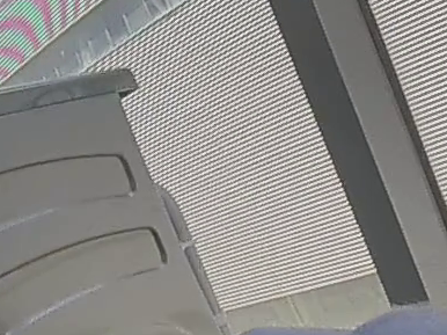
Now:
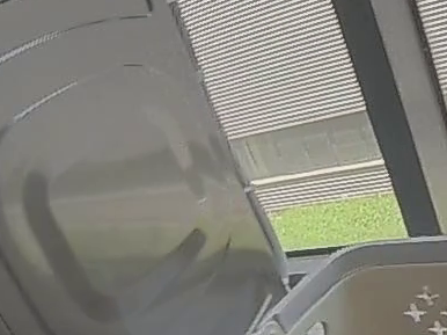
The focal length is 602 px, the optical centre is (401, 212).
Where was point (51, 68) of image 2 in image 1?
out of view
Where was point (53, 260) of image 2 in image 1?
out of view
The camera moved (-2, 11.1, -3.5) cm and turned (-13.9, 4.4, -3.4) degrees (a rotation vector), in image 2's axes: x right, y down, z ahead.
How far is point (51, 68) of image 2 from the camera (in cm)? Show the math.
Same point in image 1: out of view, so can't triangulate
Depth by eye ≈ 50.5 cm
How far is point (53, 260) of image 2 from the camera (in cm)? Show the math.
Same point in image 1: out of view, so can't triangulate
Depth by eye ≈ 49.2 cm
